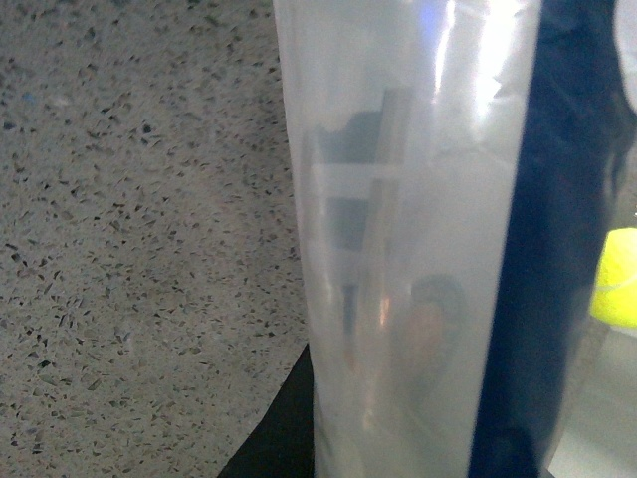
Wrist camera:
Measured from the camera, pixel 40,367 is 5 inches away.
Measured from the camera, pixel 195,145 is 5 inches away.
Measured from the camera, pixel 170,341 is 6 inches away.
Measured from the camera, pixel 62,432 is 5 inches away.
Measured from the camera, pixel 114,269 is 5 inches away.
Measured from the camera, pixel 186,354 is 6 inches away.
